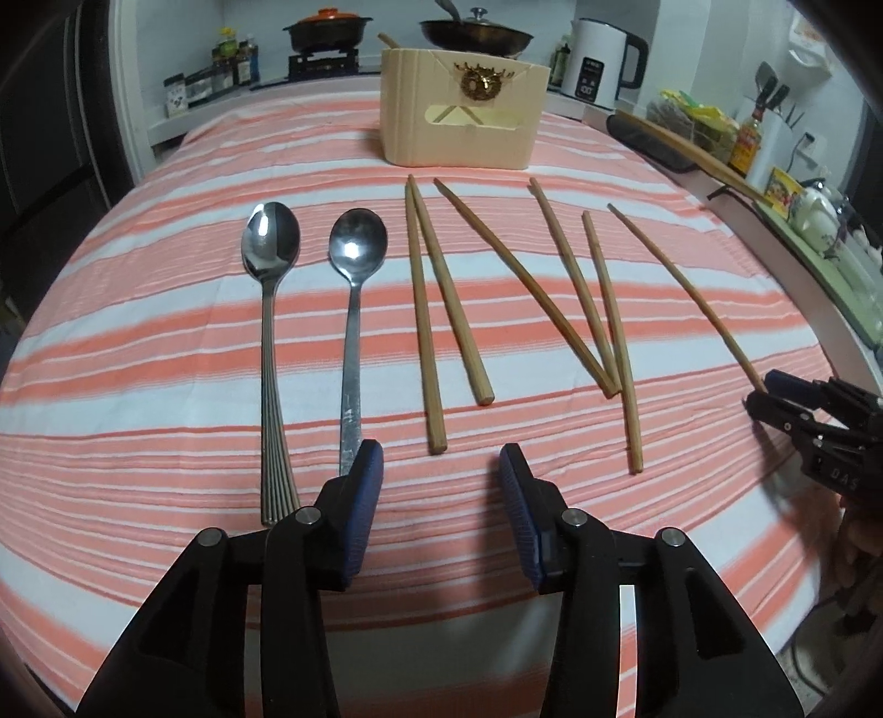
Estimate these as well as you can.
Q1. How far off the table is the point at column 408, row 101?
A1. 6.7 cm

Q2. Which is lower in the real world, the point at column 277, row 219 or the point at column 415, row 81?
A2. the point at column 277, row 219

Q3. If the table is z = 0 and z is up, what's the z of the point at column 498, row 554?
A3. 0.0 cm

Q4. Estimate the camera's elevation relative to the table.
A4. 12.4 cm

